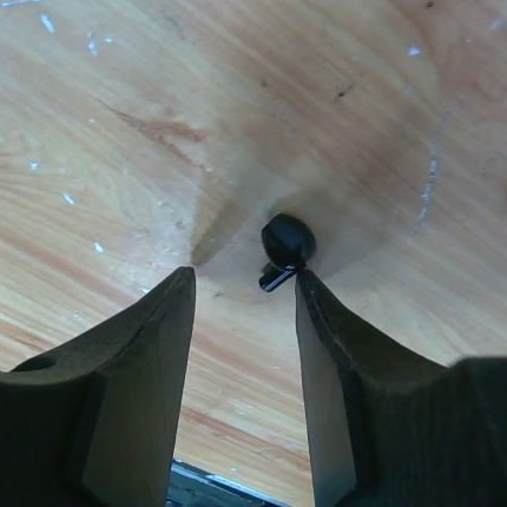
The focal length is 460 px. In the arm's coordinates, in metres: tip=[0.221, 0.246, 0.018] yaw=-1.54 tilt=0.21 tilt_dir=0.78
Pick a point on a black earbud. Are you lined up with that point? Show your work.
Black earbud: pixel (289, 244)
Going straight down, the gripper lands at: (246, 270)
Error right in the picture ~ 0.014 m
Error up in the picture ~ 0.019 m
Picture right, in the arm's axes = (cos(yaw), sin(yaw)) = (cos(-1.54), sin(-1.54)) = (0.031, -1.000)
Picture up, in the arm's axes = (-sin(yaw), cos(yaw)) = (1.000, 0.031)
Move = error right * picture right + error up * picture up = 0.014 * (0.031, -1.000) + 0.019 * (1.000, 0.031) = (0.019, -0.013) m
Target = tip + move = (0.221, 0.246) + (0.019, -0.013) = (0.240, 0.233) m
Length of the move = sqrt(0.019**2 + (-0.013)**2) = 0.023 m
Lined up (within 0.02 m)? 0.023 >= 0.02, so no
